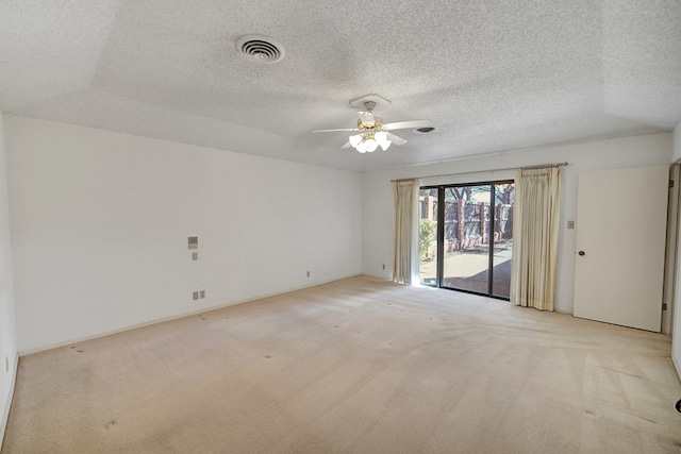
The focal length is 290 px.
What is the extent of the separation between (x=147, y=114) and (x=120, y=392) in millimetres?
2806

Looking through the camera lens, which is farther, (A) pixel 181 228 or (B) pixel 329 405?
(A) pixel 181 228

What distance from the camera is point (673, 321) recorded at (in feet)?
11.4

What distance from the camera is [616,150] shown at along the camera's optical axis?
154 inches

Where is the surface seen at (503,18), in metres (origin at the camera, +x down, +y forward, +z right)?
(-1.20, 1.64, 0.94)

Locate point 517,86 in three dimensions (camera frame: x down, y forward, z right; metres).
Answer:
(-1.24, 2.53, 1.57)

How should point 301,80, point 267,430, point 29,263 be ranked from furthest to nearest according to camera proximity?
point 29,263 → point 301,80 → point 267,430

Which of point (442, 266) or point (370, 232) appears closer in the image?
point (442, 266)

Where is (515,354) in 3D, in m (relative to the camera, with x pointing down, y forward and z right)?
(1.35, 3.02, 1.85)

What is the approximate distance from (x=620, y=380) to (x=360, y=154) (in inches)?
175

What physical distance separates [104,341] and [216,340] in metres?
1.28

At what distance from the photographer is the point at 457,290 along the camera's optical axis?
216 inches

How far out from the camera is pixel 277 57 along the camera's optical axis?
207 cm

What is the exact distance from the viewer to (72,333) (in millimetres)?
3279

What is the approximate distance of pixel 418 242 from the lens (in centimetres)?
603

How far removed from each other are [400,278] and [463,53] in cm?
485

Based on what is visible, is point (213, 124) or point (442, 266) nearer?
point (213, 124)

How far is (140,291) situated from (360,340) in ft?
9.62

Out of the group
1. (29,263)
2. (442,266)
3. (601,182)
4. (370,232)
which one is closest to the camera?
(29,263)

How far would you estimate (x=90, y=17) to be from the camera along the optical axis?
1641 mm

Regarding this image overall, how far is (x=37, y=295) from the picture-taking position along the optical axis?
3.08 metres

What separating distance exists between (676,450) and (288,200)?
5203 mm

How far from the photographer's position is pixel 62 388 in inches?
96.0
